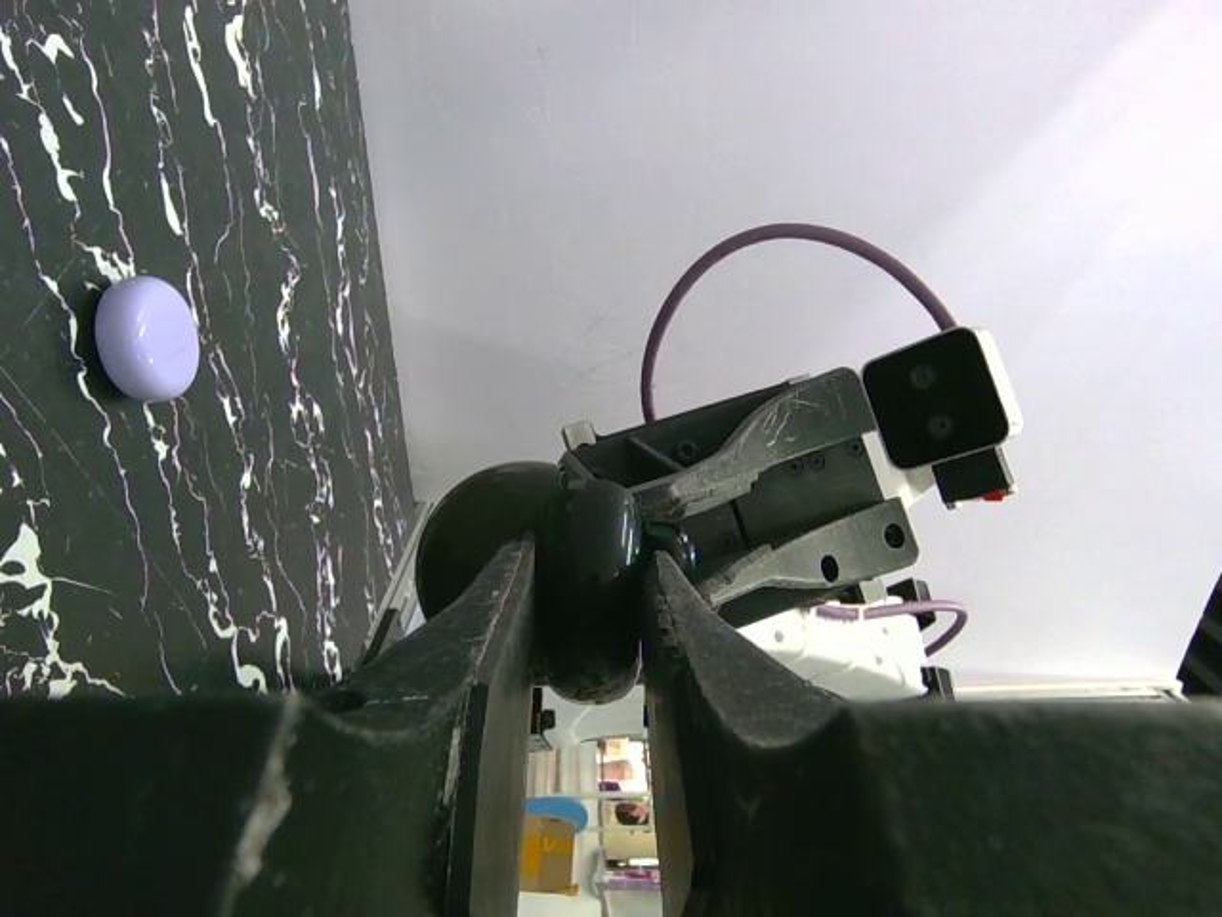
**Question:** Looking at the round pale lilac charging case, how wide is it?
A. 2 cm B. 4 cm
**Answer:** B.

